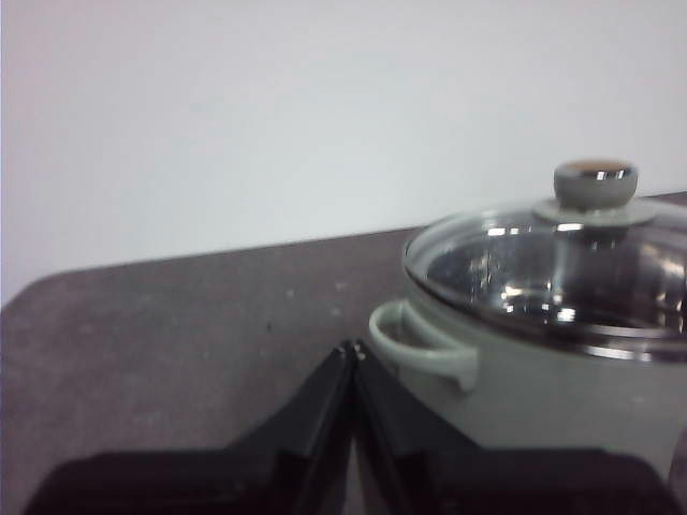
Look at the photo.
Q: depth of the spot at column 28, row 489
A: Depth: 34.6 cm.
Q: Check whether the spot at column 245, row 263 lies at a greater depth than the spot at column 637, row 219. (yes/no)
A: yes
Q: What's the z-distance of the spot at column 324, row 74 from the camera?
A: It's 73.8 cm away.
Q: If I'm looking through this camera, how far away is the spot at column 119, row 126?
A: About 71.4 cm from the camera.
